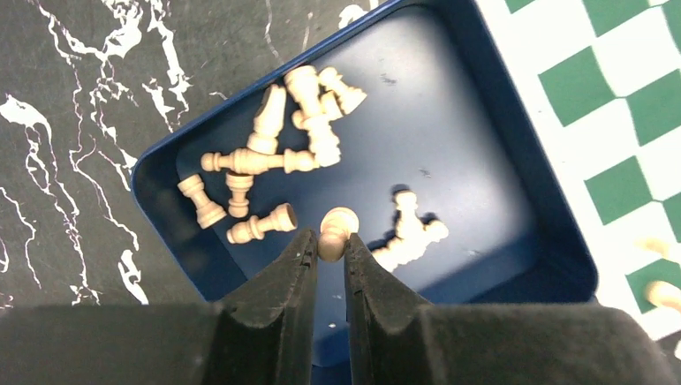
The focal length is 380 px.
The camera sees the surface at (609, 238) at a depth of 25 cm.
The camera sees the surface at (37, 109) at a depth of 23 cm.
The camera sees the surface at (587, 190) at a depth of 24 cm.
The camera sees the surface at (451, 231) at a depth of 24 cm.
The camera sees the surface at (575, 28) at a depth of 22 cm.
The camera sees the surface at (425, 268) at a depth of 25 cm.
